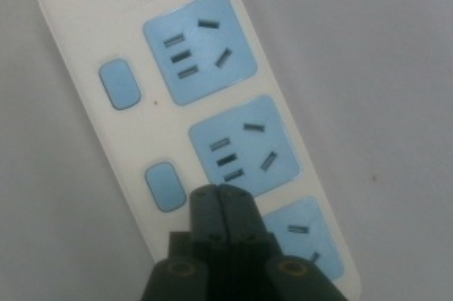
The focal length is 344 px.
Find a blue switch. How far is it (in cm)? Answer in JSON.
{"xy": [166, 186], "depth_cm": 13.0}
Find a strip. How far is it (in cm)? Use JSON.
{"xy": [90, 87], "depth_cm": 12.8}
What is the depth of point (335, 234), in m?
0.134
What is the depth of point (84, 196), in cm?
15.8
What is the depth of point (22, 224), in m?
0.158
